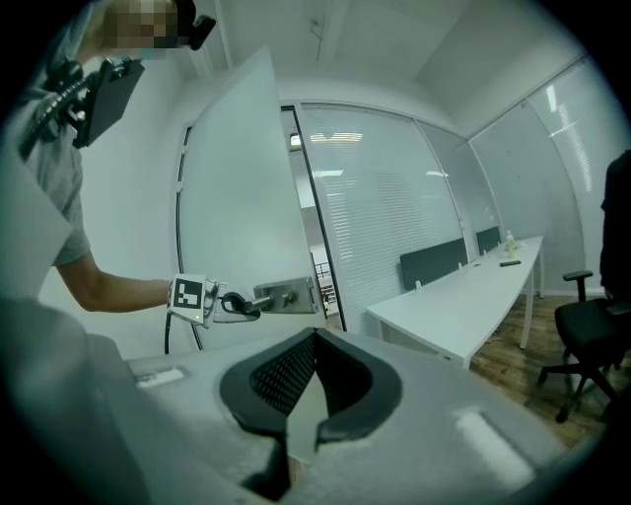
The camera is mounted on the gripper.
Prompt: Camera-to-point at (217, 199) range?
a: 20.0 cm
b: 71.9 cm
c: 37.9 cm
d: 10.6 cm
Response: b

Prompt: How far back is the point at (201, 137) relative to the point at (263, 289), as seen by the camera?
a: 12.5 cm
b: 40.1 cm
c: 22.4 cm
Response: b

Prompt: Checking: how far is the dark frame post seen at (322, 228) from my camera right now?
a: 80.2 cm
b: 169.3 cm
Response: a

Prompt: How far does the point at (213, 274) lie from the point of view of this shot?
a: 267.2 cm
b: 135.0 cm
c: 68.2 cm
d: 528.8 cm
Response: c

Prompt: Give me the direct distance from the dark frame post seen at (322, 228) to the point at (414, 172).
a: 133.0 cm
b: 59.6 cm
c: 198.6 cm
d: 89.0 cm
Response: d

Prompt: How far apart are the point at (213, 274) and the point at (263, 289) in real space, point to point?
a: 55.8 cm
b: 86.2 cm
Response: a

